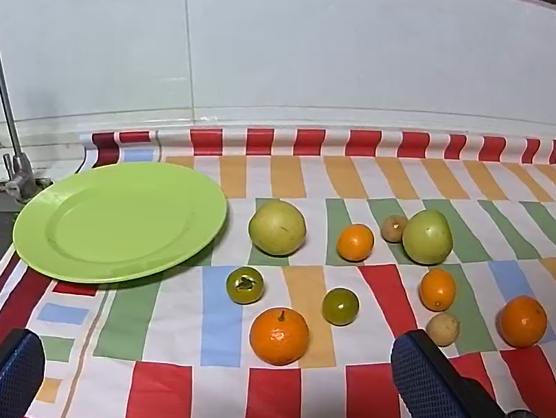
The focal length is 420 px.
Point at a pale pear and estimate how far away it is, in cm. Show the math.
Position in the image: (276, 228)
Endpoints: (253, 214), (303, 244)
Span in the image = √((303 − 253)² + (244 − 214)²) = 58 px
Physical span ≈ 5.1 cm
Distance from the camera = focal length × physical span ÷ span in the image = 420 × 5.1 ÷ 58 = 36.9 cm
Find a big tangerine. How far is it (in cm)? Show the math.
Position in the image: (279, 337)
Endpoints: (249, 336), (309, 336)
Span in the image = 309 − 249 = 60 px
Physical span ≈ 4.1 cm
Distance from the camera = focal length × physical span ÷ span in the image = 420 × 4.1 ÷ 60 = 28.7 cm
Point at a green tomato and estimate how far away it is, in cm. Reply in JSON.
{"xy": [245, 285], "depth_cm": 32.3}
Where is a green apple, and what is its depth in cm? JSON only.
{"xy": [427, 235], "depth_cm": 33.8}
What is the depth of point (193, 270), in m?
0.368
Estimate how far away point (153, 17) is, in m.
0.486
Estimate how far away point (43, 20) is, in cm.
48.9
